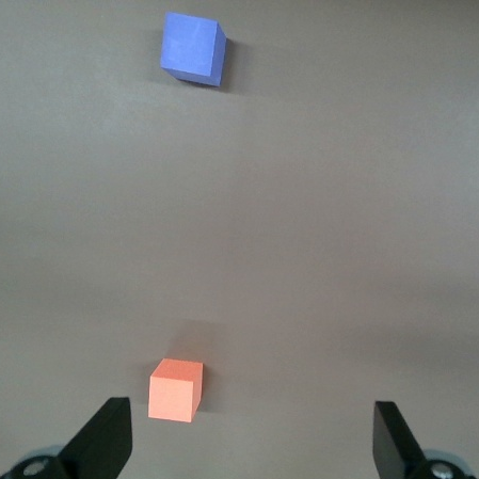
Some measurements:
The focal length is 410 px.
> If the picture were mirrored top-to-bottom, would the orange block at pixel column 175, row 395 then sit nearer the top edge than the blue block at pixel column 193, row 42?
yes
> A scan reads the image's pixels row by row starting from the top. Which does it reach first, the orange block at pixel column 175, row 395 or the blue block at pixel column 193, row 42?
the blue block
